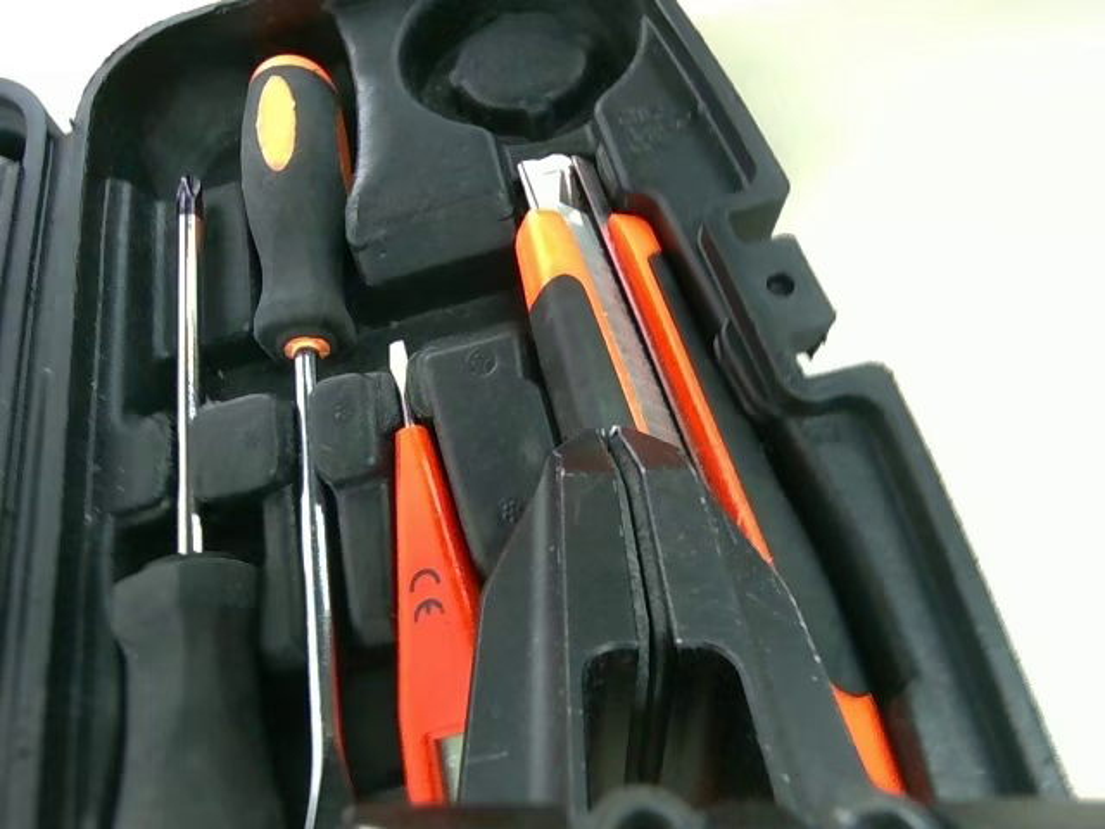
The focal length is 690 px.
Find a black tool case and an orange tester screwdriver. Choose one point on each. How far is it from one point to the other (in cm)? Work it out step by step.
Black tool case: at (458, 90), depth ~ 16.4 cm
Orange tester screwdriver: at (439, 591), depth ~ 10.8 cm
Offset across the image ~ 10.7 cm
Depth offset = 16.4 - 10.8 = 5.6 cm
Total distance = sqrt(offset across the image**2 + depth offset**2) = sqrt(10.7**2 + 5.6**2) = 12.1 cm
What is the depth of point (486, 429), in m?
0.119
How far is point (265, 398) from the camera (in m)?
0.128
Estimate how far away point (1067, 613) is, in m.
0.117
